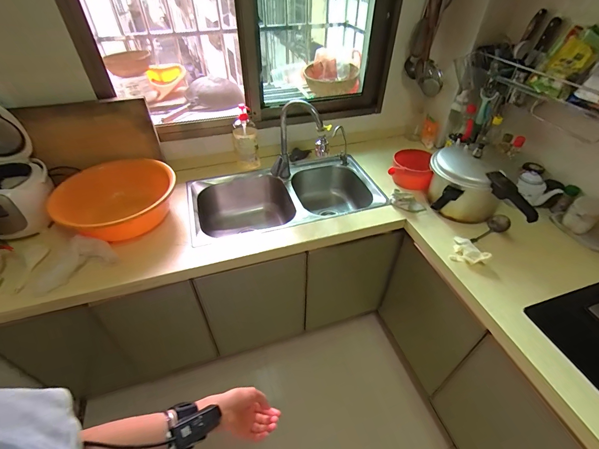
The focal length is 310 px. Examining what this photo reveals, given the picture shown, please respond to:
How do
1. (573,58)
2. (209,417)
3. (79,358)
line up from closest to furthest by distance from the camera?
(209,417) < (573,58) < (79,358)

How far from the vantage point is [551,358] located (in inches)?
30.60

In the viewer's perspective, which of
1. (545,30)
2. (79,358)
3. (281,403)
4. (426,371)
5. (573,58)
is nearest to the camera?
(573,58)

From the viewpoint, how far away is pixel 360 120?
1.432 metres

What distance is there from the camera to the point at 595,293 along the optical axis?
0.875m

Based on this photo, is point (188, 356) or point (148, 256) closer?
point (148, 256)

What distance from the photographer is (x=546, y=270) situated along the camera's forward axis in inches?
36.73

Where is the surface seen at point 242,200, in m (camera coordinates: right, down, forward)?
(-0.251, -0.104, 1.351)

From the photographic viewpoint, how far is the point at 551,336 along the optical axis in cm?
91.2

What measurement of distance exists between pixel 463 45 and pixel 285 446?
6.842ft

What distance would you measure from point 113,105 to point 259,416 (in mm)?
996

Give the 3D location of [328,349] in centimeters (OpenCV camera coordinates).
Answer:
(17.3, 74.4, 181.3)

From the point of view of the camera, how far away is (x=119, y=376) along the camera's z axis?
1.363 m

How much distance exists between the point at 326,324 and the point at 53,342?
3.901 ft

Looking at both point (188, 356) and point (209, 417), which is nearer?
point (209, 417)

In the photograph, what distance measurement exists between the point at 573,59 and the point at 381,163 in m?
0.724

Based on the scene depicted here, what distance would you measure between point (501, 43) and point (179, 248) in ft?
4.564

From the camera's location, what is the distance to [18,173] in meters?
0.985

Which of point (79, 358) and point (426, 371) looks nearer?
point (79, 358)

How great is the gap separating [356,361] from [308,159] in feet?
3.887

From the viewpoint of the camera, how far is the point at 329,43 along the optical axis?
5.573 feet

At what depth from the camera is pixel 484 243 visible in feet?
3.352

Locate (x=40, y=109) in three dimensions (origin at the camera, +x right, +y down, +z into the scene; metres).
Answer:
(-0.791, -0.350, 0.934)
